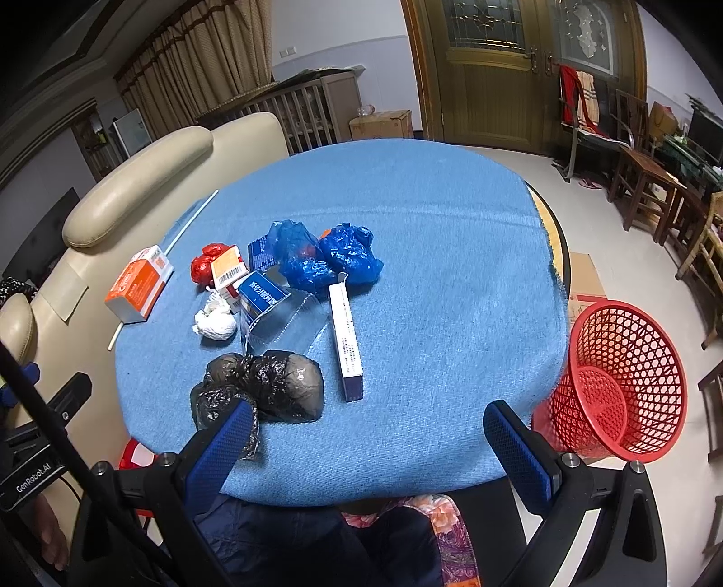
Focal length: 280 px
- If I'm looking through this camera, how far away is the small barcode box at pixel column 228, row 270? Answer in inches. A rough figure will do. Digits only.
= 13
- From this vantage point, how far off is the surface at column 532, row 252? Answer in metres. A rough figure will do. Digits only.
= 0.30
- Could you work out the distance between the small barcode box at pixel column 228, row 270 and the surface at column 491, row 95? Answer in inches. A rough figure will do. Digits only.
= 105
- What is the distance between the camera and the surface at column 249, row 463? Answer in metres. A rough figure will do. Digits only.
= 0.21
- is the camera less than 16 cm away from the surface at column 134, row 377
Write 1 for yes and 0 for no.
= 0
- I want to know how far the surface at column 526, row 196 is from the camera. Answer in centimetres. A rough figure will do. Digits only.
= 39
